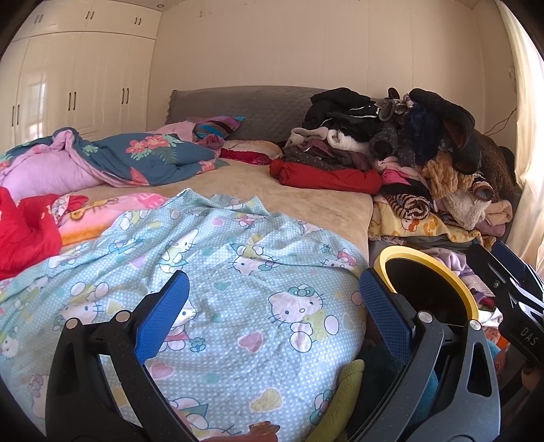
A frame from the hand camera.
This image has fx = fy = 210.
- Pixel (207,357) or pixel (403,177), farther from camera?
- Pixel (403,177)
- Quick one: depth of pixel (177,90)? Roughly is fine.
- 1909 millimetres
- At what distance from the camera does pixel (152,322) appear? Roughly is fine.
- 69 millimetres
